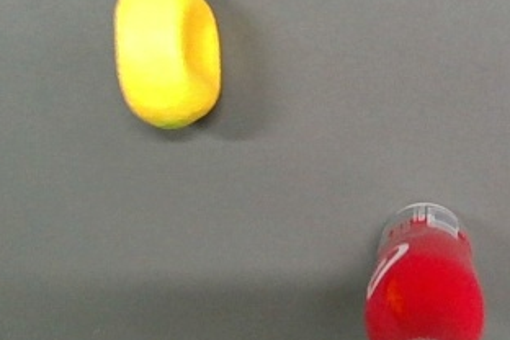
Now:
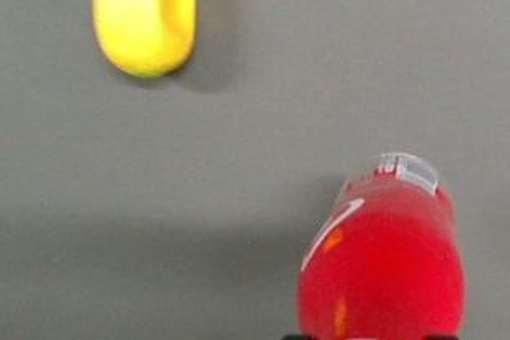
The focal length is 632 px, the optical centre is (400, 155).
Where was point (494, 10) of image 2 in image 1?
out of view
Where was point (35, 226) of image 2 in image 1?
[72, 296]
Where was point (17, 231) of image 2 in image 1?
[54, 303]
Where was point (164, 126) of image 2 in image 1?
[197, 179]
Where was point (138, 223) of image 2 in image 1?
[178, 283]
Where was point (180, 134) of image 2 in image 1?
[215, 186]
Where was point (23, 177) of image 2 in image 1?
[57, 245]
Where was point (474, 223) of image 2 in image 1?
out of view
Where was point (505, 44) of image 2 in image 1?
out of view
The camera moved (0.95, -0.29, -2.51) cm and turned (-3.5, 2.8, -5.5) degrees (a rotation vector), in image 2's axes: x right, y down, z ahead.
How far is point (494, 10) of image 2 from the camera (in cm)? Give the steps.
Same point in image 1: out of view, so can't triangulate
Depth ≈ 38.2 cm
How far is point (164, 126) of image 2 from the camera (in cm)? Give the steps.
Same point in image 1: (197, 179)
Lens distortion: small
Corrected for the turn = (197, 179) rotated by (3.5, -2.8, 5.5) degrees = (163, 119)
Shift in y = 119 - 126 = -7 px, too small to triangulate
Depth ≈ 39.1 cm
